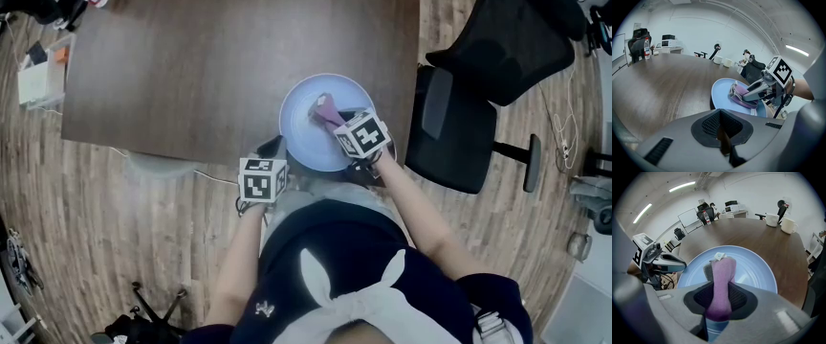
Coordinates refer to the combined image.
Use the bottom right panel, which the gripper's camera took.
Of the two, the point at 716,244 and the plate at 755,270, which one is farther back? point at 716,244
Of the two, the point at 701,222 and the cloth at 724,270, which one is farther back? point at 701,222
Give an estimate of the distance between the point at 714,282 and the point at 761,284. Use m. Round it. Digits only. 0.11
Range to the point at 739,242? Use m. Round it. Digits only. 0.22
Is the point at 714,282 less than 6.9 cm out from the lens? no
